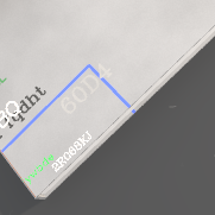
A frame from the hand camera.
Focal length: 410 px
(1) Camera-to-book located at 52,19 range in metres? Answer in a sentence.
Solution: The book located at 52,19 appears at a camera distance of 0.255 m.
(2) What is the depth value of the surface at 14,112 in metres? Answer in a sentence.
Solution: The surface at 14,112 has a depth from the camera of 0.246 m.
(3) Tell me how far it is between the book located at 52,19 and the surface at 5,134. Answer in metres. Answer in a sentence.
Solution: As the crow flies, the book located at 52,19 to the surface at 5,134 is 0.077 m.
